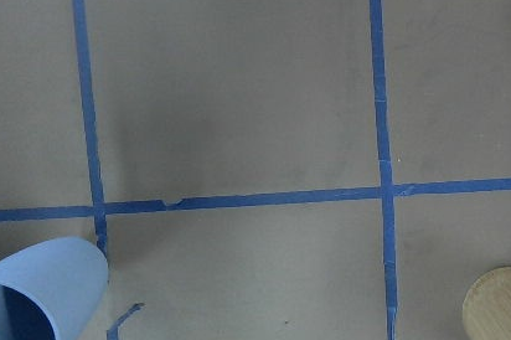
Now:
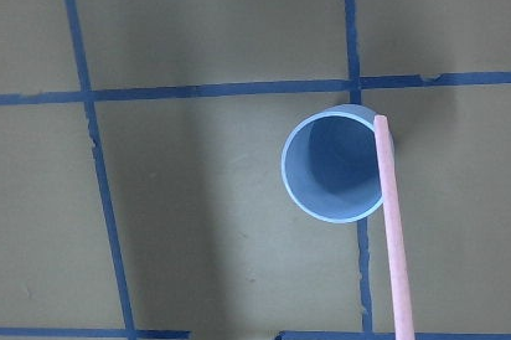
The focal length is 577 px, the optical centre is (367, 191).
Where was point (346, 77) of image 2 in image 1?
[90, 203]
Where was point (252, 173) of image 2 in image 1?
out of view
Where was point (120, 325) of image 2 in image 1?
out of view
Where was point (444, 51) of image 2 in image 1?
[184, 177]
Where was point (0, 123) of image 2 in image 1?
out of view
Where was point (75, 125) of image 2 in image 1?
out of view
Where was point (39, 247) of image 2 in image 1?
out of view
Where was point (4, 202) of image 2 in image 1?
out of view
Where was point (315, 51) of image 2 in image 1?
[57, 178]
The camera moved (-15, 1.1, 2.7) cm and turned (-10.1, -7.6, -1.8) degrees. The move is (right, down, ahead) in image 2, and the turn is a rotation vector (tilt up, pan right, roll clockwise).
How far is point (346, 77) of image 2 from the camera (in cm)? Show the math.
Same point in image 1: (90, 203)
Lens distortion: small
Without the rotation = (90, 203) rotated by (10.1, 7.6, 1.8) degrees = (178, 95)
Parallax in x = 178 - 346 = -168 px
Pixels from centre = 178 - 367 = -189 px
Depth = (focal length × move right - pixels from centre × move ahead) / parallax = (577 × (-15) - (-189) × 2.7) / (-168) = (-8655 - (-510.3)) / (-168) = -8144.7 / (-168) = 48.5 cm
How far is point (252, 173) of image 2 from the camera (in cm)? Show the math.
Same point in image 1: out of view, so can't triangulate
Estimated depth ≈ 51.5 cm
